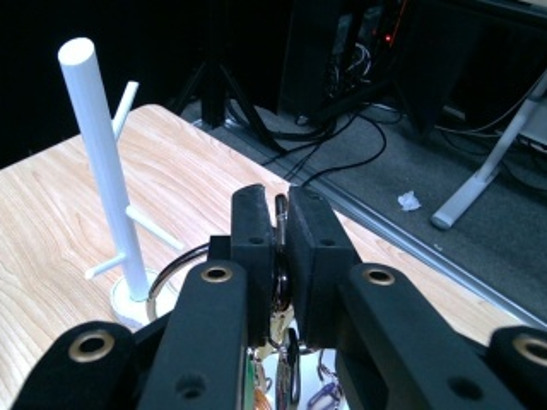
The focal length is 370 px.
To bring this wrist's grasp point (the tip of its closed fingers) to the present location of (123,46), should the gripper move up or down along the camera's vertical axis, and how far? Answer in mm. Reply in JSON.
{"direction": "up", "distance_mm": 519}

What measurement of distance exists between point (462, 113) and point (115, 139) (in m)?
2.07

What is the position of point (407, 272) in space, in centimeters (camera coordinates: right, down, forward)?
(15.0, 7.6, 43.0)

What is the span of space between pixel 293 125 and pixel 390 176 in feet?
1.65

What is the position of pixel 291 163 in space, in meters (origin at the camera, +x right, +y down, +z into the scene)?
(0.074, -0.181, 1.615)

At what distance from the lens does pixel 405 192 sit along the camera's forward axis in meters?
1.54

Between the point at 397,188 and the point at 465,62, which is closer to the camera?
the point at 465,62

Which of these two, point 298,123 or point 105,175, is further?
point 298,123

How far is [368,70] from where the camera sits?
1.86m

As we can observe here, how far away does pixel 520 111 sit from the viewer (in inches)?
53.88

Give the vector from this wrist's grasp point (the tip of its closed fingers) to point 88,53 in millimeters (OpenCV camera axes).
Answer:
(-102, -90, 83)

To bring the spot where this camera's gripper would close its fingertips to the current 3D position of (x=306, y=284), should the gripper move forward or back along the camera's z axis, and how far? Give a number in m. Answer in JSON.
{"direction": "back", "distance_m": 0.033}

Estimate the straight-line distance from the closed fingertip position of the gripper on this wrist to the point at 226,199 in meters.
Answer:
0.38

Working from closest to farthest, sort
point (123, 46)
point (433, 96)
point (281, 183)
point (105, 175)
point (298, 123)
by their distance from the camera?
point (105, 175) < point (281, 183) < point (123, 46) < point (433, 96) < point (298, 123)

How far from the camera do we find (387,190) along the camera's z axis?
154.2cm

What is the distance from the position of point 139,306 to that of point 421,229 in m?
1.25

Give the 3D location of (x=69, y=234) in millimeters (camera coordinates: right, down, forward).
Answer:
(-244, 36, 426)

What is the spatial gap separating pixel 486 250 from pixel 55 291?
4.584ft

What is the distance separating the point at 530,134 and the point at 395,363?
1667mm

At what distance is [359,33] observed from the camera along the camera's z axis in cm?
173.1

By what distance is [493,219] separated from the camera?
58.14 inches

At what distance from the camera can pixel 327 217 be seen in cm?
8.9

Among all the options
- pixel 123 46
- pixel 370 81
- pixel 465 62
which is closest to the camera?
pixel 123 46

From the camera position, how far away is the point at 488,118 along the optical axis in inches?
70.68

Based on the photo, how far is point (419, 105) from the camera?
1623mm

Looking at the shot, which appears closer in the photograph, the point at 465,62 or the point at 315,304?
the point at 315,304

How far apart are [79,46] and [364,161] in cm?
155.5
